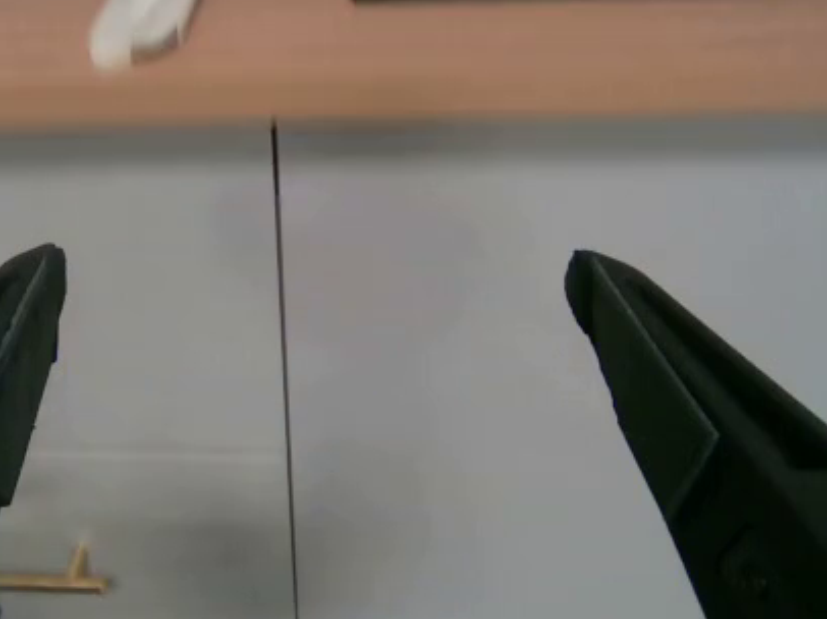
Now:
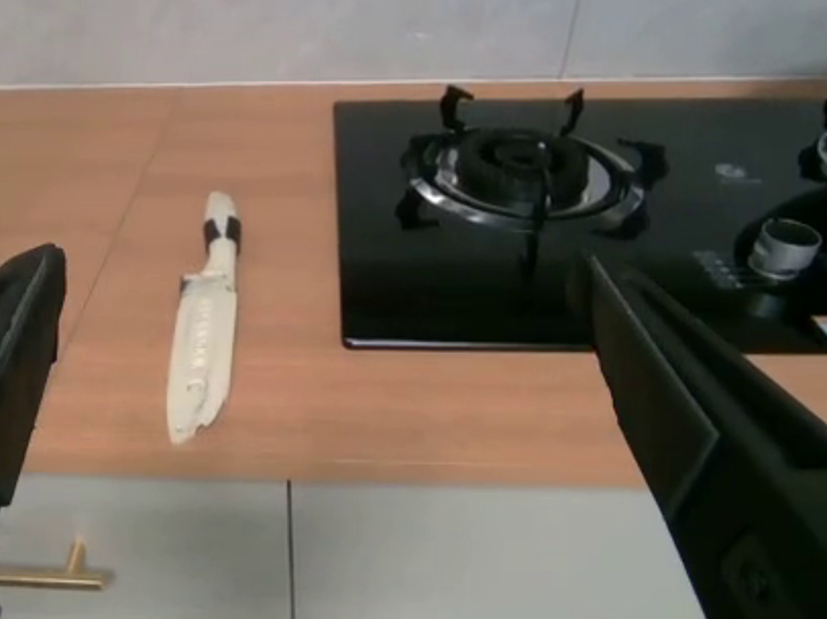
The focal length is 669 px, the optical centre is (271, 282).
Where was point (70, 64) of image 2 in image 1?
out of view
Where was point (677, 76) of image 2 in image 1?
out of view
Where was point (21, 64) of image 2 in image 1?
out of view
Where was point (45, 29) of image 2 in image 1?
out of view
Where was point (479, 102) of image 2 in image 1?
out of view
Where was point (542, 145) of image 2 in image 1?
out of view
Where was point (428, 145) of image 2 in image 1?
out of view
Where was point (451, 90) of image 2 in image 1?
out of view
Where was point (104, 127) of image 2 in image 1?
out of view
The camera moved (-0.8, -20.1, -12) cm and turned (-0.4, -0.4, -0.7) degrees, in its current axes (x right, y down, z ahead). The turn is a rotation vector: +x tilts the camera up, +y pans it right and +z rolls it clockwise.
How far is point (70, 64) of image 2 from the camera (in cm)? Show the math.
Same point in image 1: out of view, so can't triangulate
Depth by eye ≈ 83.8 cm
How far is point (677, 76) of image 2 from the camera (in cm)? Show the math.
Same point in image 1: out of view, so can't triangulate
Depth by eye ≈ 79.2 cm
